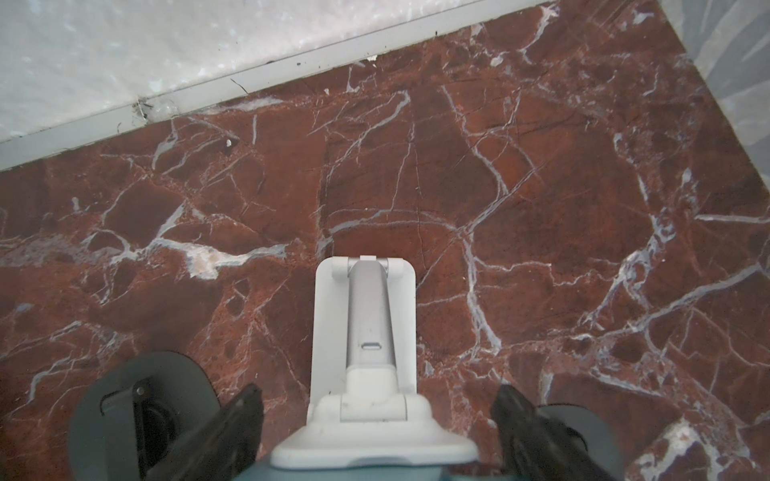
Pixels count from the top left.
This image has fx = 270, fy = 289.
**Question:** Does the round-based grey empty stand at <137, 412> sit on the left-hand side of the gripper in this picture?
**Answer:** Yes

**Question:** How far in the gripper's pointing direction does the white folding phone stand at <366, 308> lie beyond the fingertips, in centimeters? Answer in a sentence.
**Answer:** The forward offset of the white folding phone stand at <366, 308> from the gripper's fingertips along the gripper's pointing direction is 4.3 cm.

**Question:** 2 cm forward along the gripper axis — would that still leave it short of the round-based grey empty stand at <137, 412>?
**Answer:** Yes

